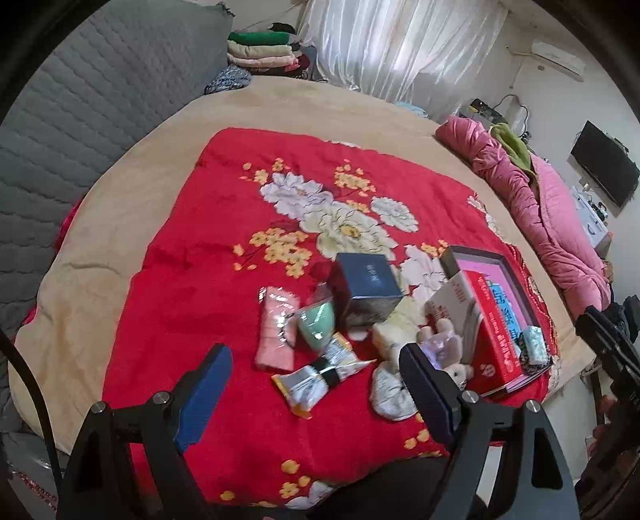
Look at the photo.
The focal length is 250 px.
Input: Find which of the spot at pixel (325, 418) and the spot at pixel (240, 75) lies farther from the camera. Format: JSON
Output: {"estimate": "spot at pixel (240, 75)"}
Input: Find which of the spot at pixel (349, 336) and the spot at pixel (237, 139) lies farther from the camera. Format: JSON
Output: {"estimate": "spot at pixel (237, 139)"}
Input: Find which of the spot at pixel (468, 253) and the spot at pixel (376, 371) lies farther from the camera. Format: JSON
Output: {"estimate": "spot at pixel (468, 253)"}
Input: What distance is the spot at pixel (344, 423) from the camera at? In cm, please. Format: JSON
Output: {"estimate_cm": 24.3}
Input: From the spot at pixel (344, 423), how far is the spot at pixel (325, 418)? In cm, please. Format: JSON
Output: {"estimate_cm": 2.3}
